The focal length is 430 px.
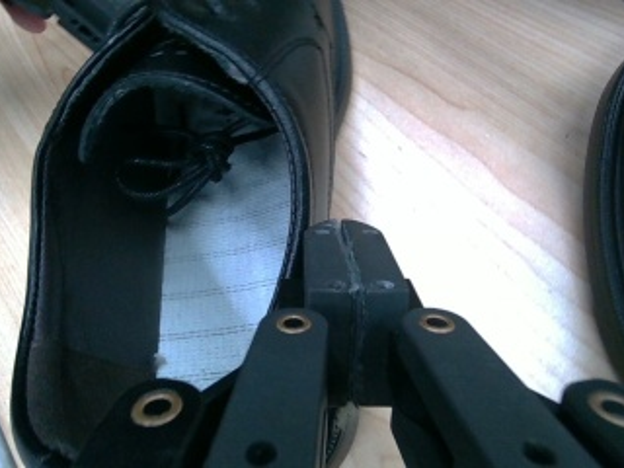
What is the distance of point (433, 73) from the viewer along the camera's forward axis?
205 mm

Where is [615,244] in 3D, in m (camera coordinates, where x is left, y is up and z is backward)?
(-0.102, -0.004, -0.144)

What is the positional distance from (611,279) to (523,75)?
0.10m

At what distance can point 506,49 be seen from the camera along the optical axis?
0.20 metres

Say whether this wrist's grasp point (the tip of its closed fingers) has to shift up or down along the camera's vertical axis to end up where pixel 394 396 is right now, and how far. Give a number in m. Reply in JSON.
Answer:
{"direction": "down", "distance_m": 0.024}

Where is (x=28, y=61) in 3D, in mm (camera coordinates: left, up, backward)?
(188, 114, -275)

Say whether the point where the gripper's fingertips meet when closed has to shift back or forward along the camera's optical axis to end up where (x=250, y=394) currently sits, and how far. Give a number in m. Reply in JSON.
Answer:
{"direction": "back", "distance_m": 0.057}

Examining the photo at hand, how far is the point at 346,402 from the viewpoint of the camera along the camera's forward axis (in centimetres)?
8.3

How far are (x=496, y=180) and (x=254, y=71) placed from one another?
0.413ft

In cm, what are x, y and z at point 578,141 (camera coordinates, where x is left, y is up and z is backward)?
(-11.2, 3.9, -17.9)

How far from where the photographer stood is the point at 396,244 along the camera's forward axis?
0.18 m

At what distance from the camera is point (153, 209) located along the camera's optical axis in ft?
0.61

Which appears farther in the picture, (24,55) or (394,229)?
(24,55)

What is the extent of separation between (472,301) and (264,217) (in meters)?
0.10

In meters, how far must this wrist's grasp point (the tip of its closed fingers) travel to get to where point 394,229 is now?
0.08

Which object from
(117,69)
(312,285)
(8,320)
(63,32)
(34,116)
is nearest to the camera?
(312,285)

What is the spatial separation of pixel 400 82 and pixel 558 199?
3.52 inches

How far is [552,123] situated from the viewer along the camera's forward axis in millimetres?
184

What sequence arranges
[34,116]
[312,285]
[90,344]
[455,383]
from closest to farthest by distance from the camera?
[455,383]
[312,285]
[90,344]
[34,116]

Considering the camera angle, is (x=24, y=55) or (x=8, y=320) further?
(x=24, y=55)

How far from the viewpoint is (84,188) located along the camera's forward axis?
0.448 feet

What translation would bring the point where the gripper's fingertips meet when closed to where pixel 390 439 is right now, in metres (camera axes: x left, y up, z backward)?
(-0.022, -0.069, -0.044)

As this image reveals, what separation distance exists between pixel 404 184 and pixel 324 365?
0.14 metres

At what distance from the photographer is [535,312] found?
6.32 inches

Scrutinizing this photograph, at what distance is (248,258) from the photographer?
0.19 m

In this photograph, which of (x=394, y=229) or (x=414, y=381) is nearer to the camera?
(x=414, y=381)

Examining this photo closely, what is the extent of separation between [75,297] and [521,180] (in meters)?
0.17
